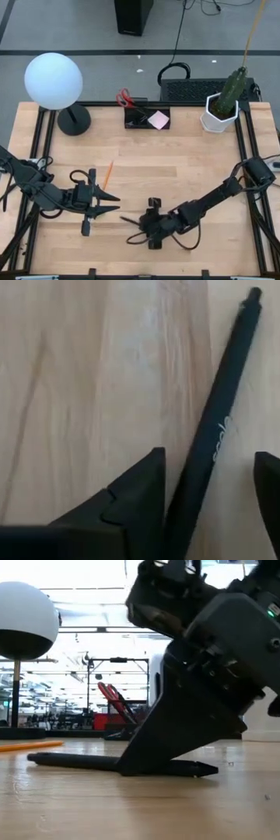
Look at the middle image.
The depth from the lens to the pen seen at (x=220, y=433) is 0.110 meters.
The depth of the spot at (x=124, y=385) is 0.124 meters.
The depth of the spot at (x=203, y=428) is 0.112 meters.
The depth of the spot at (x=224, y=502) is 0.109 meters.
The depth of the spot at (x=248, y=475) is 0.108 meters.
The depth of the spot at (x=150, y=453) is 0.104 meters.
